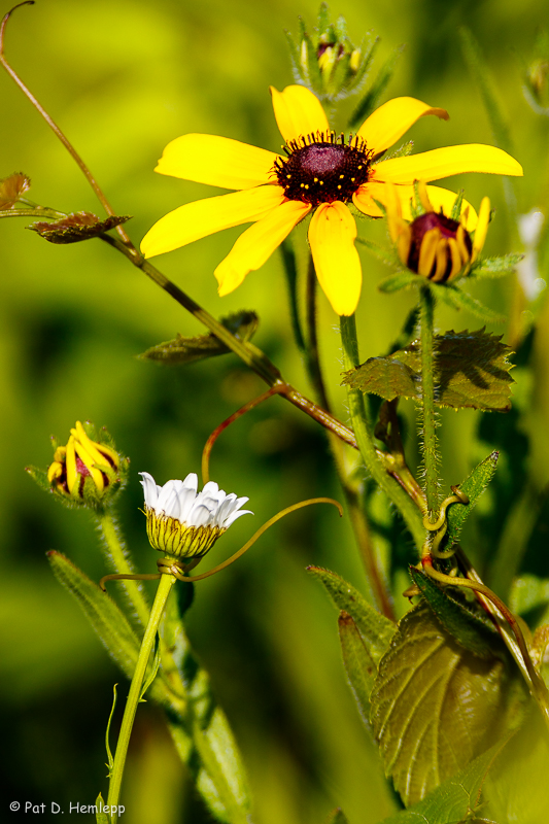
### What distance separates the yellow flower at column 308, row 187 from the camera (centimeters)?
16.5 centimetres

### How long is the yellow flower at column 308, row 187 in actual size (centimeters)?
6.5 centimetres

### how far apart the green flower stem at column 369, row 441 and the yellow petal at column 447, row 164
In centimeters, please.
4.8 centimetres

